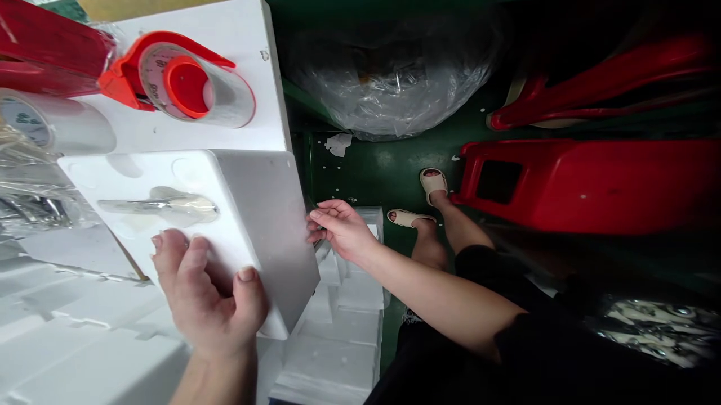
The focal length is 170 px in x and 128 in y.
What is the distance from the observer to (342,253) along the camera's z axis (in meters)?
0.286

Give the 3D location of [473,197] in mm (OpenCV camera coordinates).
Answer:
(508, -27, 765)

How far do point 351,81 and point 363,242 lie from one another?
1.540 ft

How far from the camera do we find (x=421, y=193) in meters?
0.981

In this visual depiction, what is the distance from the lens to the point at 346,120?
0.532 metres

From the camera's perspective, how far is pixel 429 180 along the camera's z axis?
88.2 centimetres

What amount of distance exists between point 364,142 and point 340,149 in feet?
0.447

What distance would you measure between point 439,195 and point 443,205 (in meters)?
0.074

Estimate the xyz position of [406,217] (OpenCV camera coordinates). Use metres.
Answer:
(0.280, 0.115, 0.992)

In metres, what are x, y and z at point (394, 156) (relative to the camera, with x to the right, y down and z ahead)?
(0.199, -0.327, 0.933)

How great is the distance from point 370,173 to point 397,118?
1.525 feet

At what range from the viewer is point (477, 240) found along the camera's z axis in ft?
2.015

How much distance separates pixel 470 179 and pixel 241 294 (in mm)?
903

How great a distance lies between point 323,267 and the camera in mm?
831

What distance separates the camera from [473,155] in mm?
761

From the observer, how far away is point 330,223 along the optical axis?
25.8cm

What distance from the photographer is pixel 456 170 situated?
89.9 centimetres

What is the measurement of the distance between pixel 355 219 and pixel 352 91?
0.406m
